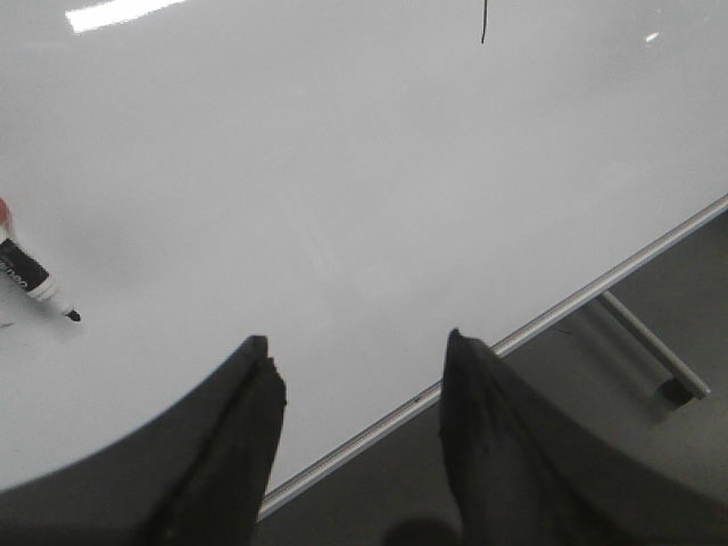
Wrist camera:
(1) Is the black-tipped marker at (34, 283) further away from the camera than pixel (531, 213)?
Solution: no
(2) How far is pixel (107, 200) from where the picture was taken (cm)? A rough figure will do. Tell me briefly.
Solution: From the lens, pixel (107, 200) is about 32 centimeters away.
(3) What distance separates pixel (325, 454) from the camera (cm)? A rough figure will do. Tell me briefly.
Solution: Measured from the camera, pixel (325, 454) is 45 centimeters away.
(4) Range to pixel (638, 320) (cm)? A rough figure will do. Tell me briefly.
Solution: The range from the camera to pixel (638, 320) is 127 centimeters.
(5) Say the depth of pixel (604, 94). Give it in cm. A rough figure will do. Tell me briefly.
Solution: In camera coordinates, pixel (604, 94) has a depth of 47 centimeters.
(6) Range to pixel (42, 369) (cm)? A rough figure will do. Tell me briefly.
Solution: Measured from the camera, pixel (42, 369) is 33 centimeters away.
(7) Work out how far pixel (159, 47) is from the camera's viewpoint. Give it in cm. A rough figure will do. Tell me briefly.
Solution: The distance between the lens and pixel (159, 47) is 31 centimeters.
